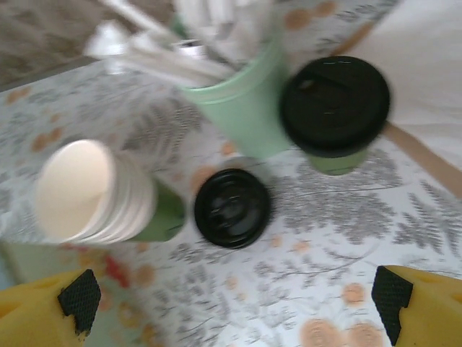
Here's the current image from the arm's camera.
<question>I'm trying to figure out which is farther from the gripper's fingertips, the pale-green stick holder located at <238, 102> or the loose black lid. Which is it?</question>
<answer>the loose black lid</answer>
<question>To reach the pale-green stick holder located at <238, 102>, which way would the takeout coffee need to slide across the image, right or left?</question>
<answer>left</answer>
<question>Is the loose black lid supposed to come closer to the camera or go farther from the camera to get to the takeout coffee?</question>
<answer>closer</answer>
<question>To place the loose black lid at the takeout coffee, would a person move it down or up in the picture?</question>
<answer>up</answer>
